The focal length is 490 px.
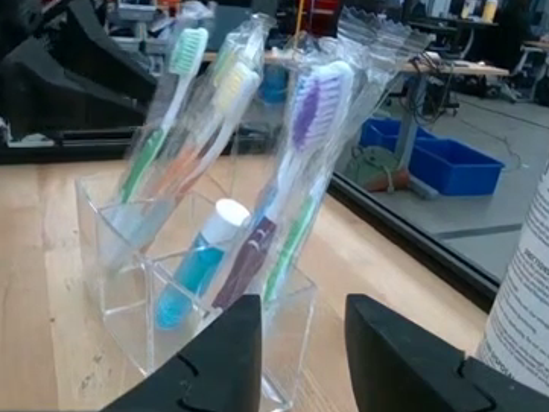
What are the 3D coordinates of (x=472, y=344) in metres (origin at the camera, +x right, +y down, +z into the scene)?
(0.135, 0.095, 0.337)

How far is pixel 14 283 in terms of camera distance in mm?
338

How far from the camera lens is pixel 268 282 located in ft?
0.793

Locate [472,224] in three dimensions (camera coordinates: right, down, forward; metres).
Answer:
(1.060, 0.101, 2.691)

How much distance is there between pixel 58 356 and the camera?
278 mm

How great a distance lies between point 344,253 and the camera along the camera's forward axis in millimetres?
440

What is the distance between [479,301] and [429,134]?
120.80 inches

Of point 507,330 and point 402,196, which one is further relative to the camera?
point 402,196

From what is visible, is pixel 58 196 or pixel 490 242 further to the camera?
pixel 490 242

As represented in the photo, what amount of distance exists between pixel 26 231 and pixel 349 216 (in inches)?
12.02

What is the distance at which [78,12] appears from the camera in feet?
0.978

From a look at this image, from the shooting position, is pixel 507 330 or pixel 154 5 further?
pixel 154 5

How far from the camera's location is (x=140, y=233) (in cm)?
29.4

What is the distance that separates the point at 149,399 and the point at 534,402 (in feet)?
0.158

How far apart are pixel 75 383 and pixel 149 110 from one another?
0.160 metres

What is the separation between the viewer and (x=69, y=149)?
0.559 meters

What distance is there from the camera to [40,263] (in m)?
0.364

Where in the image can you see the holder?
(207, 318)
